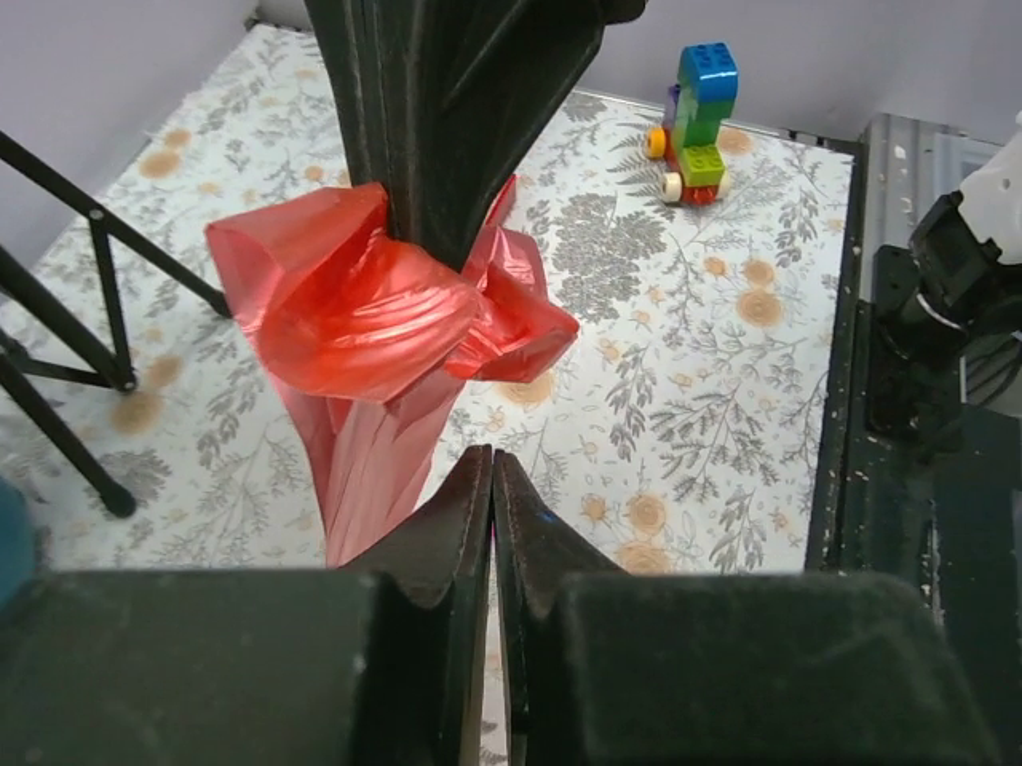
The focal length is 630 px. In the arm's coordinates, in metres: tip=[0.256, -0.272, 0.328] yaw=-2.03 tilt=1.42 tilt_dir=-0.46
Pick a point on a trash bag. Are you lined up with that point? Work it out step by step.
Trash bag: pixel (371, 335)
Spot straight below the gripper: (495, 656)
Gap right in the picture ≈ -0.020 m
Gap up in the picture ≈ 0.000 m
Picture right, in the arm's axes = (cos(yaw), sin(yaw)) = (cos(-2.03), sin(-2.03)) = (-0.443, -0.896)
Picture up, in the arm's axes = (-sin(yaw), cos(yaw)) = (0.896, -0.443)
Move = gap right · picture right + gap up · picture up = -0.020 · (-0.443, -0.896) + 0.000 · (0.896, -0.443) = (0.009, 0.018) m
New position = tip + move = (0.256, -0.272) + (0.009, 0.018) = (0.265, -0.254) m
Distance to move = √(0.009² + 0.018²) = 0.02012 m
Lined up (within 0.02 m)? 0.02012 ≥ 0.02, so no
